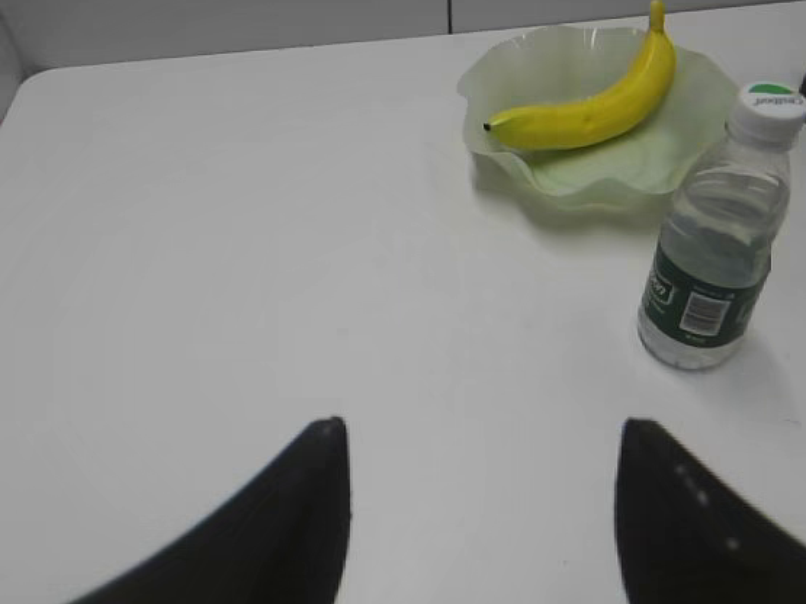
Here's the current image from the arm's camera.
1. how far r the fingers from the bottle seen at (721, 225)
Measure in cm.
Around 26.6 cm
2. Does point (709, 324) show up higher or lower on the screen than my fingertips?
Higher
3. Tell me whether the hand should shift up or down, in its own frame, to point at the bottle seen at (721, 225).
Down
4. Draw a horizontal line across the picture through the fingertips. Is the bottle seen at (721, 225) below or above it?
Above
